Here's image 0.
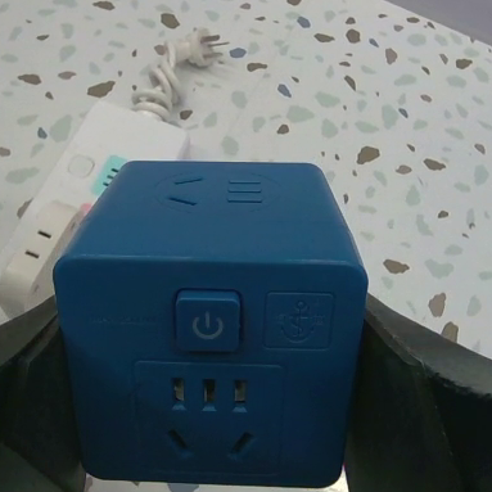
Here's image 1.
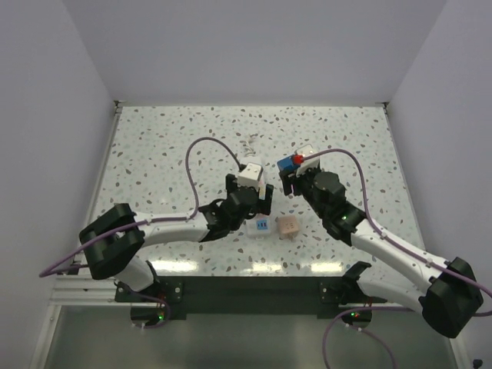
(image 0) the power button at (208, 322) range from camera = 4 inches
